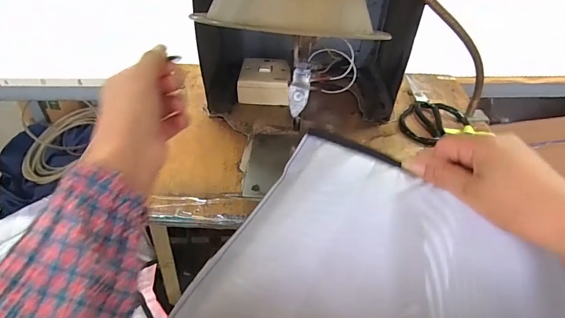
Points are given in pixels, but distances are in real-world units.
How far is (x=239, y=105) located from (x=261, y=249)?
35.6cm

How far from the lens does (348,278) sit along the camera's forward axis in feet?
0.971

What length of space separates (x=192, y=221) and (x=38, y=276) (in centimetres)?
20.4

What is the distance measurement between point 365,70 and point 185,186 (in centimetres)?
42.3

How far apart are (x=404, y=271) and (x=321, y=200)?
0.086 metres

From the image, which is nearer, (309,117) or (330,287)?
(330,287)

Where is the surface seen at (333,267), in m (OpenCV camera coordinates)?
(0.042, 0.089, 0.299)

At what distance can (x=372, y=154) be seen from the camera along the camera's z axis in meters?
0.327

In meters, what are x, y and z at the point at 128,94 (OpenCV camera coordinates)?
(-0.124, -0.052, 0.292)

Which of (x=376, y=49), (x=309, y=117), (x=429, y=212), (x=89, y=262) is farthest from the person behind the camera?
(x=376, y=49)

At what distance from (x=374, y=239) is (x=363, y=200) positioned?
0.033m

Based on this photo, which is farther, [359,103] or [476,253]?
[359,103]

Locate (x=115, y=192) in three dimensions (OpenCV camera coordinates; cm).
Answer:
(-12.3, 2.5, 26.7)

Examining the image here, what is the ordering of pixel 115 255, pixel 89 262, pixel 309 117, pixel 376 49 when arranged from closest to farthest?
pixel 89 262 → pixel 115 255 → pixel 309 117 → pixel 376 49

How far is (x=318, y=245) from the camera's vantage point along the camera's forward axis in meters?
0.303

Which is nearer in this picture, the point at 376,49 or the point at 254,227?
the point at 254,227

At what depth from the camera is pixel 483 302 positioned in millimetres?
283

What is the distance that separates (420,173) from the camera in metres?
0.313

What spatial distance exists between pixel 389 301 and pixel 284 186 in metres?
0.126

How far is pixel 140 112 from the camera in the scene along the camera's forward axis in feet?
0.957

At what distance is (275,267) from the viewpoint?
0.303m

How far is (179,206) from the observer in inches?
17.54

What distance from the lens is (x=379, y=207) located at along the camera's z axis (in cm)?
30.2
